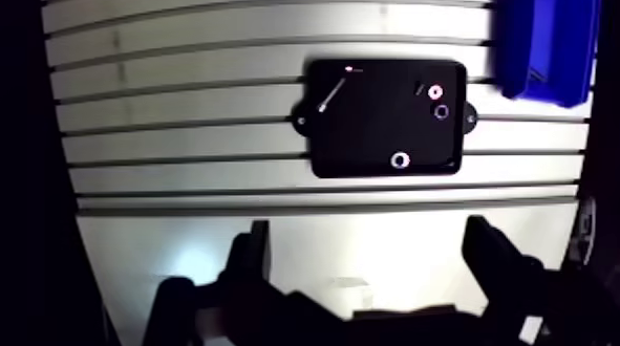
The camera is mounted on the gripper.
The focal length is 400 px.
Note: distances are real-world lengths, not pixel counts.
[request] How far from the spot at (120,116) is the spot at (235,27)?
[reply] 0.203 m
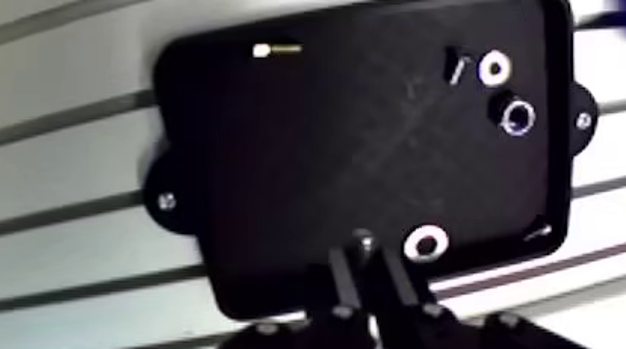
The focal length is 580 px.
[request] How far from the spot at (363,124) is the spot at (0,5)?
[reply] 0.183 m
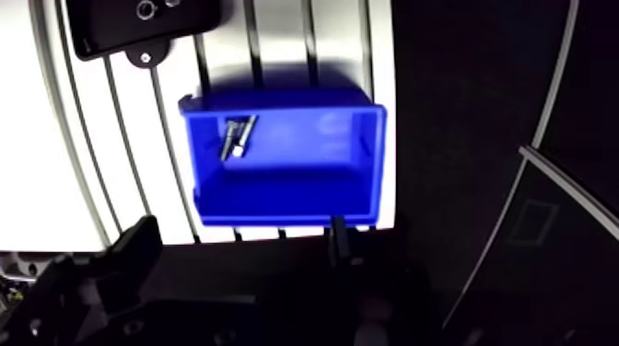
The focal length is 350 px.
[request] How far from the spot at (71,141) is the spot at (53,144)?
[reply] 0.023 m
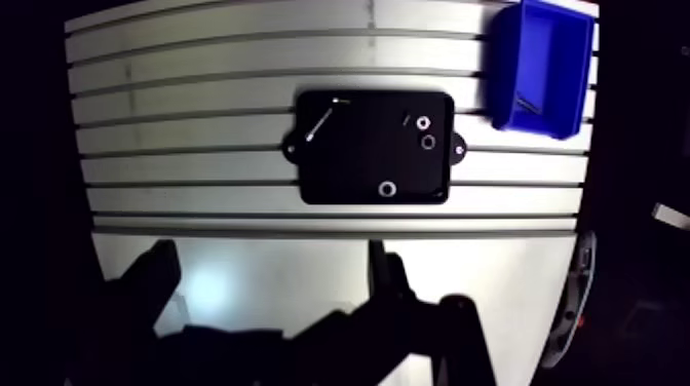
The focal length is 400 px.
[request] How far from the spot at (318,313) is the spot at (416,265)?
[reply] 0.171 m
